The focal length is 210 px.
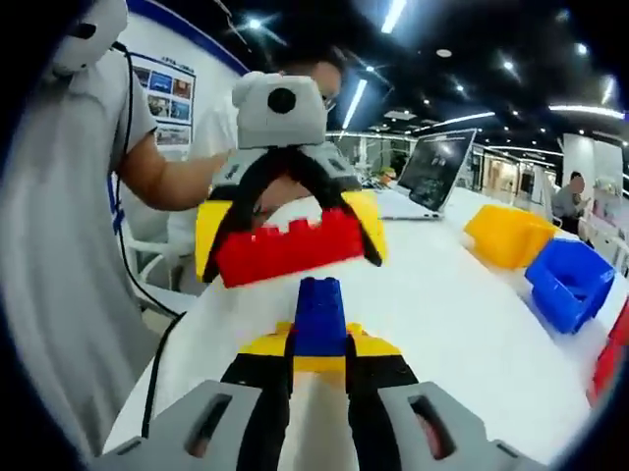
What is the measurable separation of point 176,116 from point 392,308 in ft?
6.508

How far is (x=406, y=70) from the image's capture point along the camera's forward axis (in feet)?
8.084

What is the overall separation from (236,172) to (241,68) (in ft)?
11.048

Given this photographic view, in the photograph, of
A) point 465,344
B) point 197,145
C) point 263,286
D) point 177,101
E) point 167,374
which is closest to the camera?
point 167,374

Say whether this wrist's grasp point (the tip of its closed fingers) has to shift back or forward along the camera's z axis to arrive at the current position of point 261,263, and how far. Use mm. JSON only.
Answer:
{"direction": "back", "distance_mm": 35}

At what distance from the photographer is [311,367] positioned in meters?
0.109

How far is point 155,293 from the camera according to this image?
0.295 m

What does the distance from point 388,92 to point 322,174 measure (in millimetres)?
4823

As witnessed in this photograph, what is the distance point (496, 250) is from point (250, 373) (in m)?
0.334

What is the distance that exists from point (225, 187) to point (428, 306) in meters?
0.206

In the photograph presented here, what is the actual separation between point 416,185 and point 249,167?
0.565 m

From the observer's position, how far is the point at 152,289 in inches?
12.09

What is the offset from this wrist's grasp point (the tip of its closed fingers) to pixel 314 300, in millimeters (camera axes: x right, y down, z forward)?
(-14, -12, 7)

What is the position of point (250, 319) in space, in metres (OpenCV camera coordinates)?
(-0.062, 0.075, 0.169)

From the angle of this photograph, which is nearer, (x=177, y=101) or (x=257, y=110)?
(x=257, y=110)

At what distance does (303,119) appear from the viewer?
0.152 m

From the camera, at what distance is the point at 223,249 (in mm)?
91

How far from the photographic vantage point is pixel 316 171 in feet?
0.485

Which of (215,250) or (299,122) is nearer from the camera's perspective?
(215,250)

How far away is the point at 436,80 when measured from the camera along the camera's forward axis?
2492mm

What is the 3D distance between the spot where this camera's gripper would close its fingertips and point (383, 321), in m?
0.063

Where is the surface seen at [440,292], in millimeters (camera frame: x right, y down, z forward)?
(135, 63, 197)

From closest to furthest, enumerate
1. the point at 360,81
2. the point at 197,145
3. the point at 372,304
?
the point at 372,304, the point at 197,145, the point at 360,81

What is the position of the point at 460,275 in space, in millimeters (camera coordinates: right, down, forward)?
(186, 51, 224)

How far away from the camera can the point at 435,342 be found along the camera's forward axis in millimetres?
135

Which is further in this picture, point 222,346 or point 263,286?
point 263,286

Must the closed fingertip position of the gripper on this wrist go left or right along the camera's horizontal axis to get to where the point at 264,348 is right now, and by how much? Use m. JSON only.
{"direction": "left", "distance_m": 0.037}
